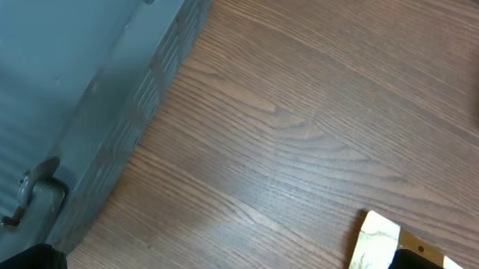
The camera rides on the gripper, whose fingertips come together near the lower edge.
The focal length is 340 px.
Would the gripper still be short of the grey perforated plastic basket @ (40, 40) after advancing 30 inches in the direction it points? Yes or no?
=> no
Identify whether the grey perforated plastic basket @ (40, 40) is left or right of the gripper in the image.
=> left
